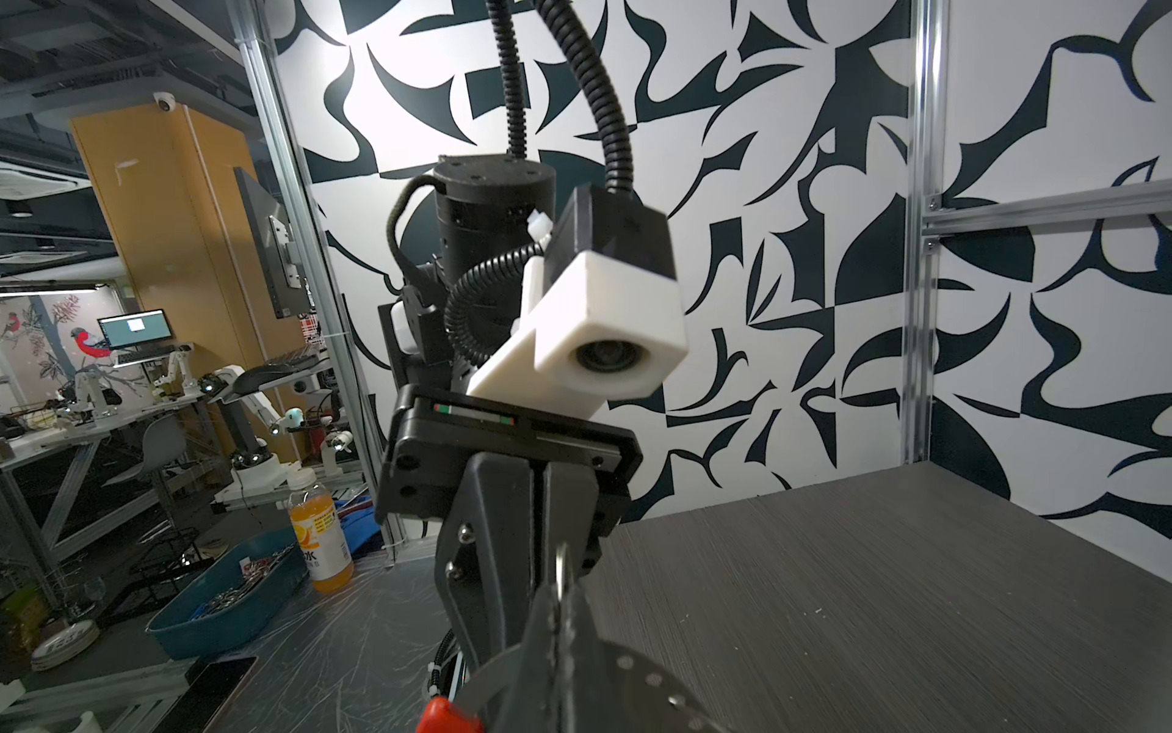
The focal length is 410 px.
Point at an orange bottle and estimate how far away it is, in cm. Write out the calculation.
Pixel: (311, 502)
Edge pixels: (304, 486), (337, 589)
Span in the image = √((337 - 304)² + (589 - 486)²) = 108 px
Physical span ≈ 17.6 cm
Depth = focal length · physical span / span in the image = 410 · 17.6 / 108 = 66.8 cm
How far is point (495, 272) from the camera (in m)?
0.166
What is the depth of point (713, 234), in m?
0.719
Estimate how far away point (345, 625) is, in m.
0.625
